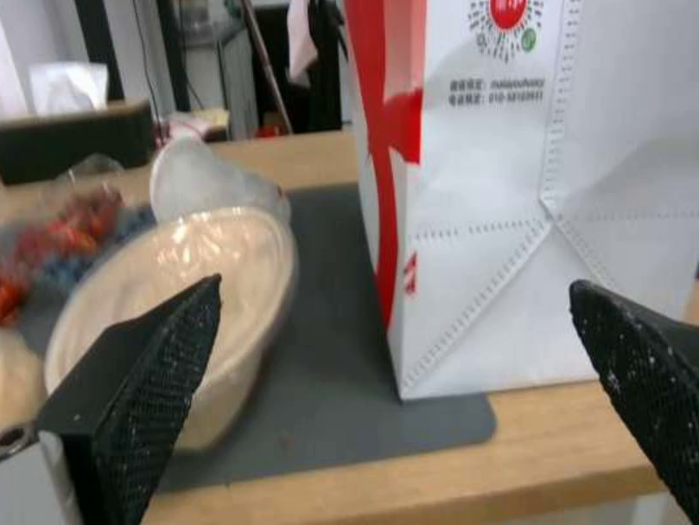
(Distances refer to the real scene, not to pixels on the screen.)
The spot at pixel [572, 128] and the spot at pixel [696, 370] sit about 19.0 cm from each other.
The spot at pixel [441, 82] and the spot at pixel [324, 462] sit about 18.6 cm from each other.
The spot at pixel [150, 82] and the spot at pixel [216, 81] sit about 63.0 cm from each other.
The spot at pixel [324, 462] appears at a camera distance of 26.7 cm.
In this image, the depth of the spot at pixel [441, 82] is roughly 22.4 cm.
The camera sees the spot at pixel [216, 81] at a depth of 178.9 cm.
